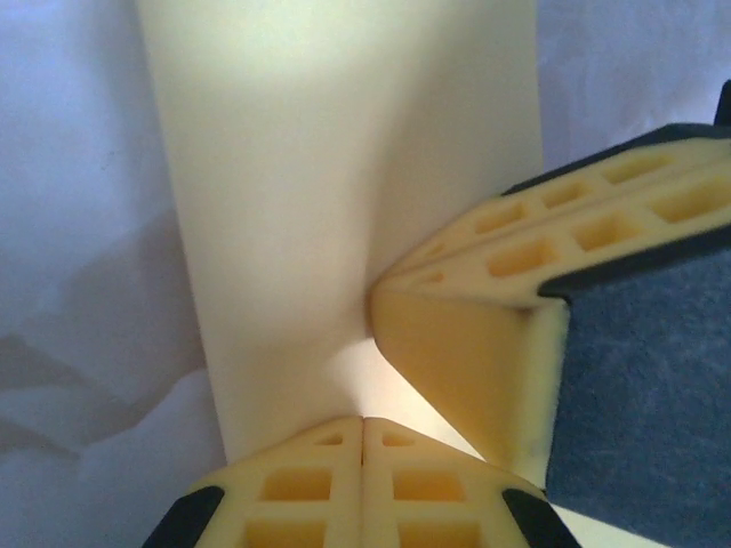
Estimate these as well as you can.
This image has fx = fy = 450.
For this image, determine the depth of the point at (430, 201).
A) 9.6 cm B) 19.9 cm
A
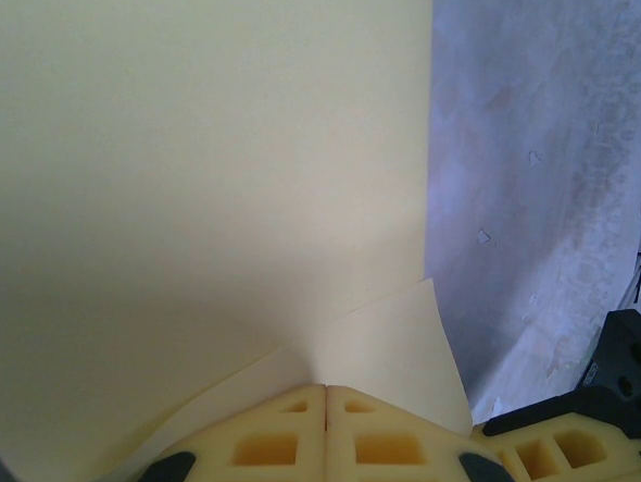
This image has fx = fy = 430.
For this image, determine the depth of the point at (563, 219).
A) 2.5 cm B) 23.0 cm C) 5.2 cm D) 10.9 cm
B
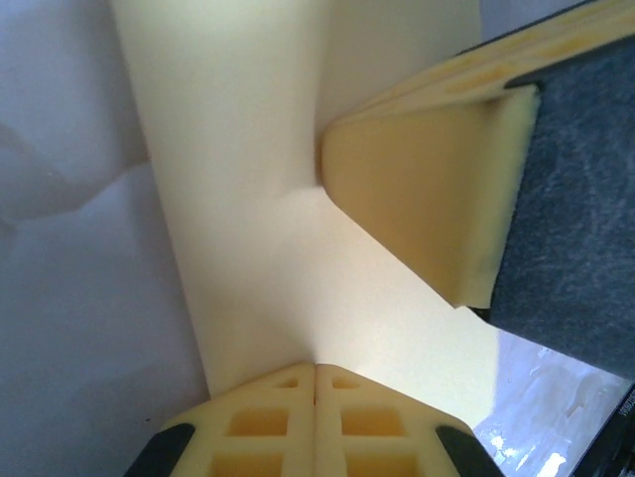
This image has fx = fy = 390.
For this image, determine the depth of the point at (237, 193).
A) 7.2 cm B) 14.2 cm
A
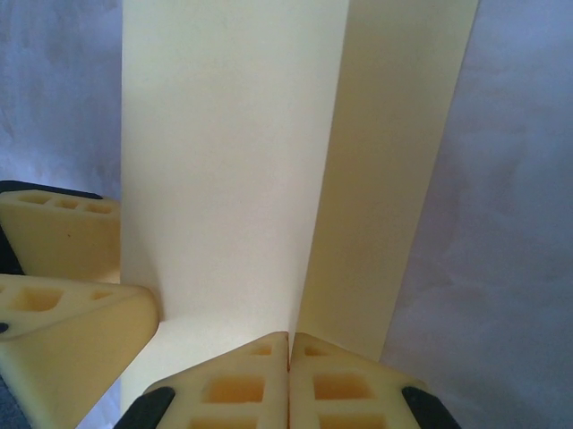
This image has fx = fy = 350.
For this image, determine the depth of the point at (410, 152).
A) 2.9 cm B) 7.8 cm C) 4.8 cm D) 1.8 cm
B
